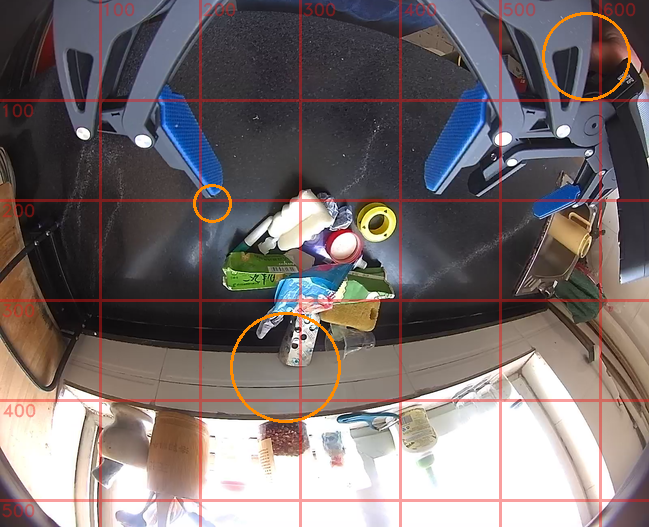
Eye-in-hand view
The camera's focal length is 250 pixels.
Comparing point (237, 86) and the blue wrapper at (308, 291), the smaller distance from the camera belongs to point (237, 86).
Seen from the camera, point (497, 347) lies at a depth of 47.5 cm.
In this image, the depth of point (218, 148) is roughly 26.5 cm.
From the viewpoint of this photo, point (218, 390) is 32.3 cm away.
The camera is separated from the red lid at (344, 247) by 35.3 cm.
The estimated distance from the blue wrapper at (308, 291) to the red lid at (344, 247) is 8.1 cm.
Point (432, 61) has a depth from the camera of 24.0 cm.
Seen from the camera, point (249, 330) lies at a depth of 42.6 cm.
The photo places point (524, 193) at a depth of 38.7 cm.
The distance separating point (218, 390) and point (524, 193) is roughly 68.7 cm.
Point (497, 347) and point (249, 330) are 57.1 cm apart.
